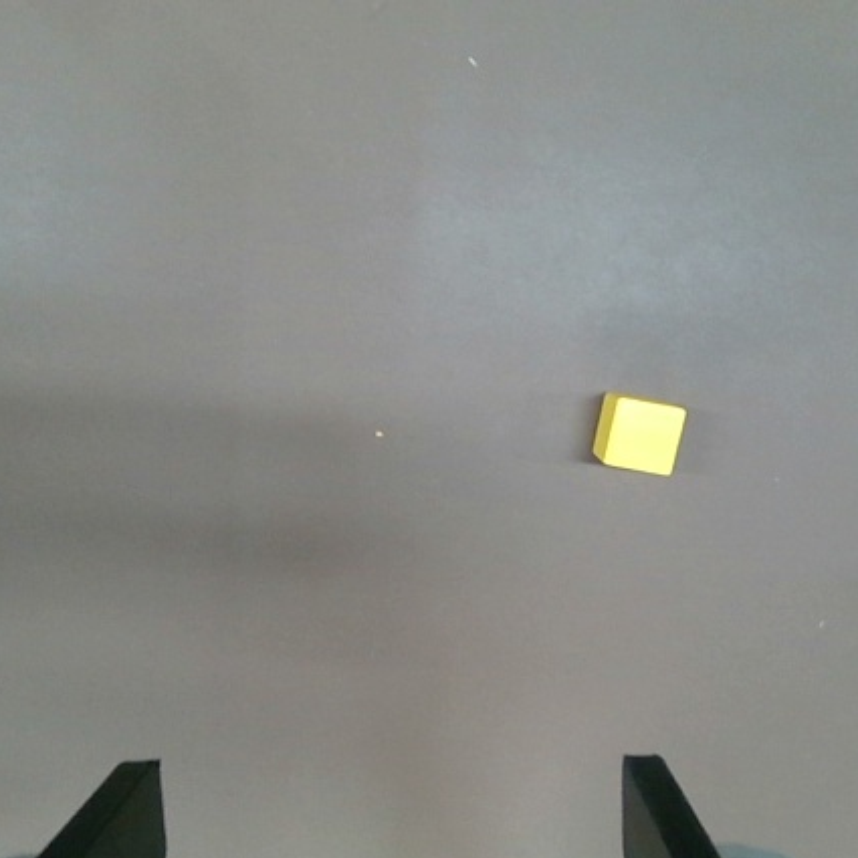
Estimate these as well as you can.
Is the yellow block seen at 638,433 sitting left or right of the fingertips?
right
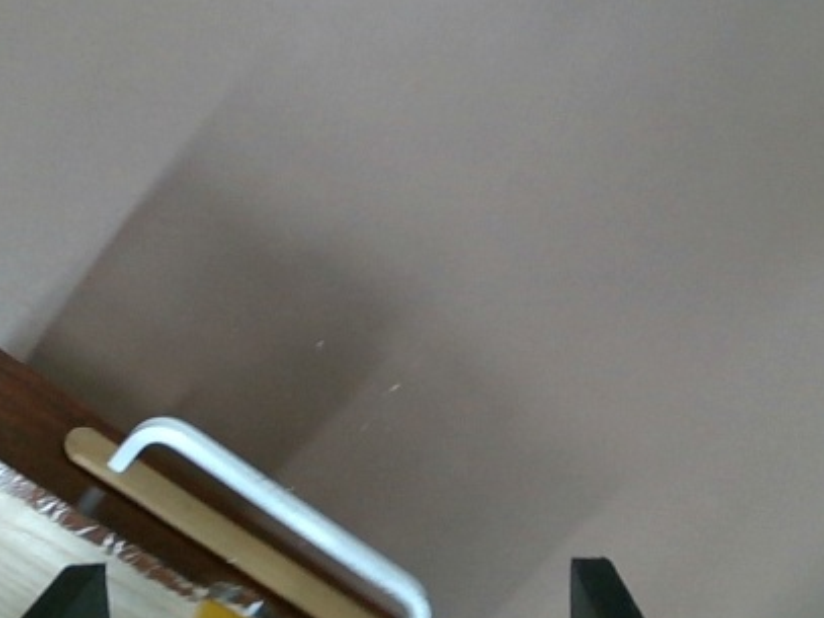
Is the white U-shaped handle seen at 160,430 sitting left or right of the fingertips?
left
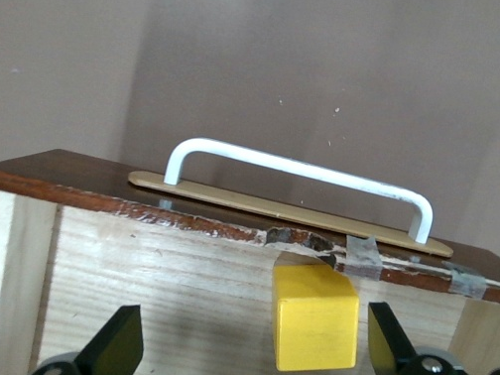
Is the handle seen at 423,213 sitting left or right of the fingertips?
right
